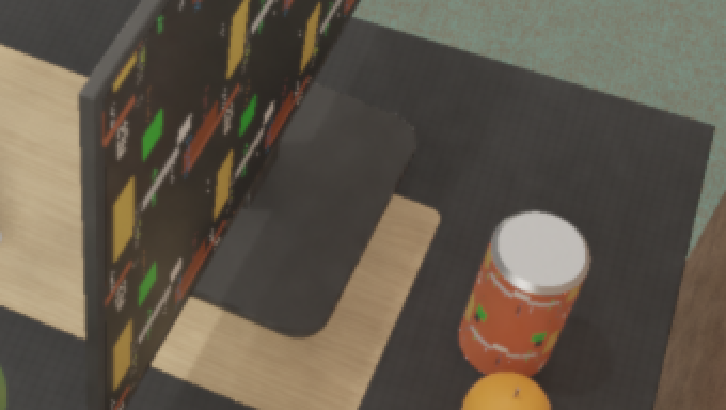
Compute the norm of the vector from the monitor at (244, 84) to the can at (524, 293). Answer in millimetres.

232

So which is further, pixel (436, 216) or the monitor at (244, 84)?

pixel (436, 216)

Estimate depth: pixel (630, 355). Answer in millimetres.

1155

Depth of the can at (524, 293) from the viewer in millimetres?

1035

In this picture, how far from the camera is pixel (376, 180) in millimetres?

1204

